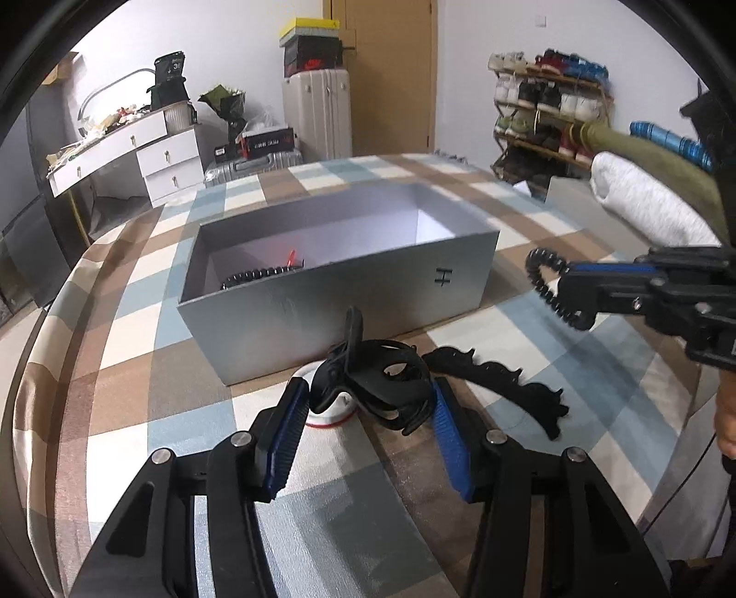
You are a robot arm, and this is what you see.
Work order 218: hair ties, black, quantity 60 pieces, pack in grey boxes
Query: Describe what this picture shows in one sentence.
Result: A gripper holds a black hair clip over a checked cloth in front of an open grey box, with another gripper at the right and a room with a suitcase and a shoe rack behind.
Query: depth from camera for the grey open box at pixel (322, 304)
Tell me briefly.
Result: Around 14.1 cm.
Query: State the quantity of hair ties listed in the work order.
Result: The work order lists 60 pieces.
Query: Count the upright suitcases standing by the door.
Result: There is one upright suitcase by the door.
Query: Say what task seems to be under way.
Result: Putting hair accessories into a box.
